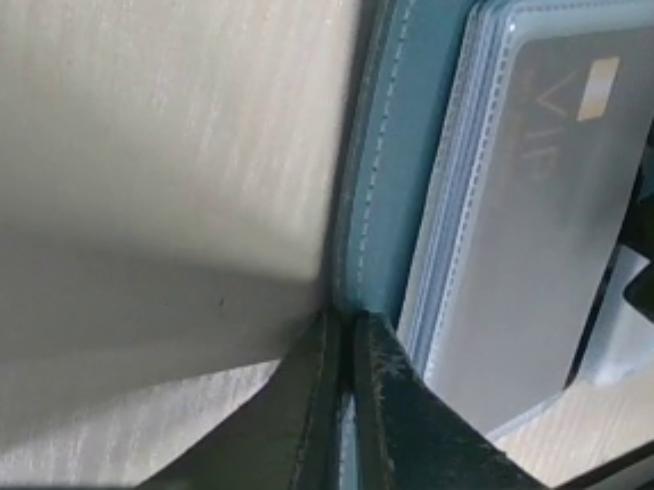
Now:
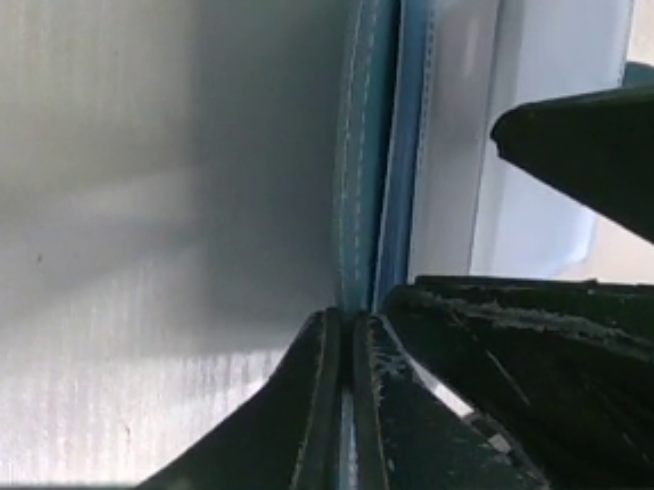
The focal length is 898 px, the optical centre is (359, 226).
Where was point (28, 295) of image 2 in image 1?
[201, 338]
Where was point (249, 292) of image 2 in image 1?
hidden
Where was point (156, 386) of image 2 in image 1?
hidden
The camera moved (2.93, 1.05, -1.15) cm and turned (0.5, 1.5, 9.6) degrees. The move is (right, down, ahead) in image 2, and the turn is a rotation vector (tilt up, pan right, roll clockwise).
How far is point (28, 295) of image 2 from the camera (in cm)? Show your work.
Match in image 1: (201, 338)
Lens distortion: small
Corrected for the turn = (201, 338) rotated by (-0.5, -1.5, -9.6) degrees = (198, 373)
Shift in x = 198 − 28 = 170 px
Pixels from centre = 198 − 359 = -161 px
Depth = (focal length × move right − pixels from centre × move ahead) ÷ shift = (898 × 2.93 − (-161) × (-1.15)) ÷ 170 = (2631.14 − 185.15) ÷ 170 = 2445.99 ÷ 170 = 14.4 cm
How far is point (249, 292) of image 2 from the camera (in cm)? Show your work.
Match in image 1: hidden, so can't triangulate
Depth ≈ 18.1 cm
